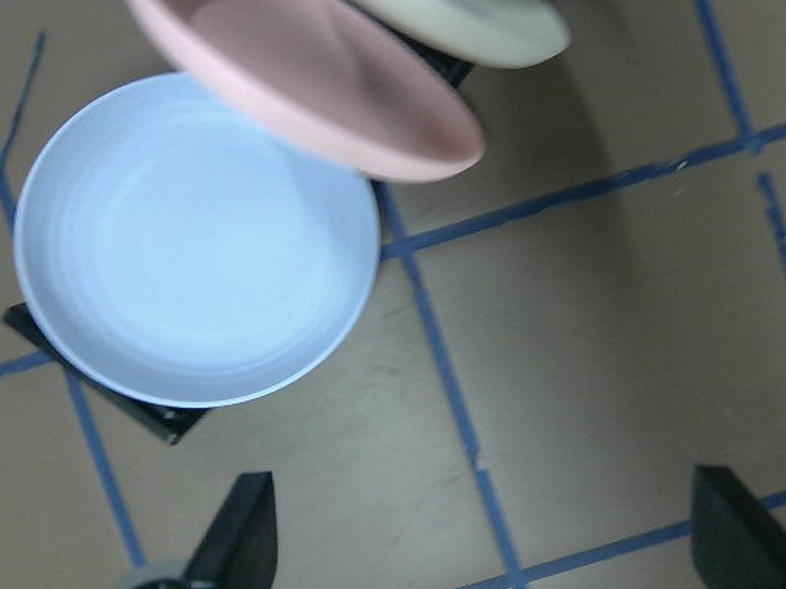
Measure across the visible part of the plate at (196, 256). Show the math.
Physical size ≈ 20.8 cm
Edge pixels: (34, 165), (339, 341)
Size in the image = √((339 - 34)² + (341 - 165)²) = 352 px
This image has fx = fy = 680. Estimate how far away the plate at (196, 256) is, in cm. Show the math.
Depth = focal length × physical size / size in the image = 680 × 20.8 / 352 = 40.2 cm
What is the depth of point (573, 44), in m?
0.43
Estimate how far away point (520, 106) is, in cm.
43.6
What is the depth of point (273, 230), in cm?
42.9
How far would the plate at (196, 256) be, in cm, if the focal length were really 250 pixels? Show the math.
Depth = focal length × physical size / size in the image = 250 × 20.8 / 352 = 14.8 cm
